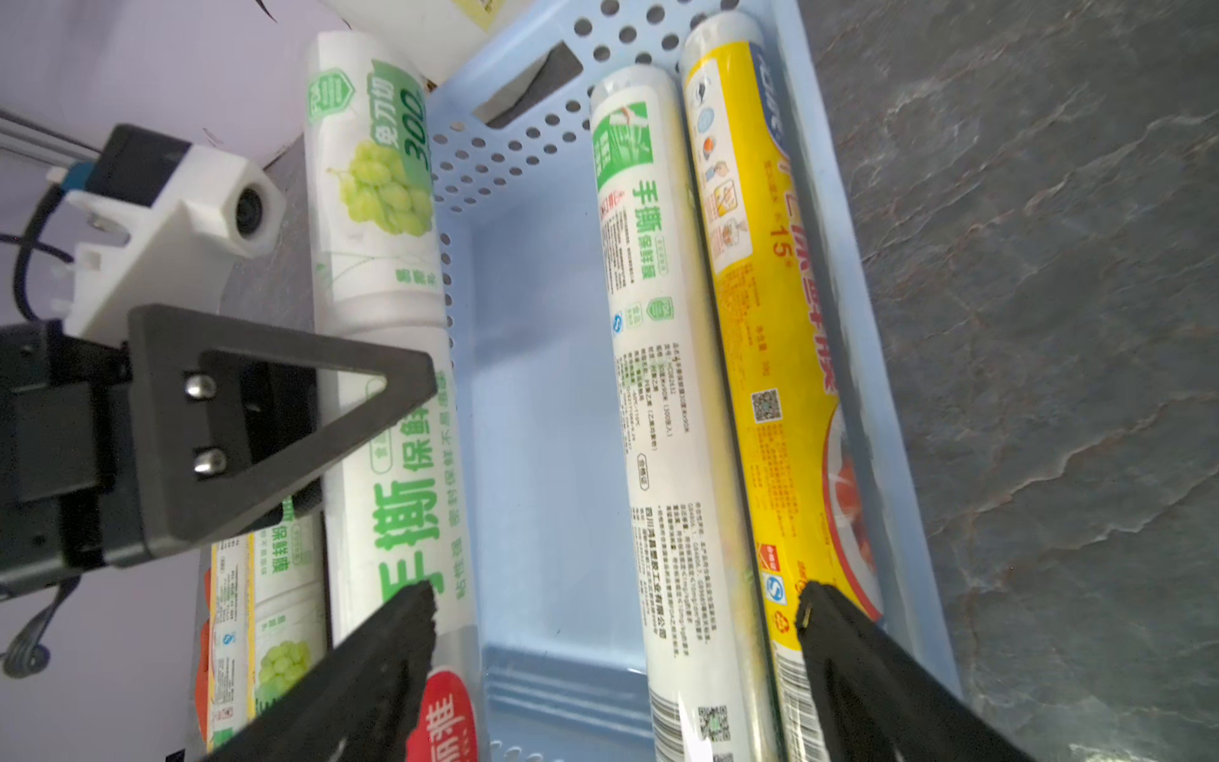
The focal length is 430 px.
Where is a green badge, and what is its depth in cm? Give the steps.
Position in the image: (332, 91)
Edge pixels: (308, 100), (351, 84)
Size in pixels = √((351 − 308)² + (100 − 84)²) = 46 px
True size ≈ 1.9 cm
Distance from the camera = focal length × true size ÷ size in pixels = 430 × 1.9 ÷ 46 = 17.8 cm
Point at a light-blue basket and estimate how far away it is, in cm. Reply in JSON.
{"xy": [514, 183], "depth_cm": 28.4}
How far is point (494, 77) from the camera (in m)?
0.211
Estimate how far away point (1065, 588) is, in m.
0.139
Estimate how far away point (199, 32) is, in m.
0.453
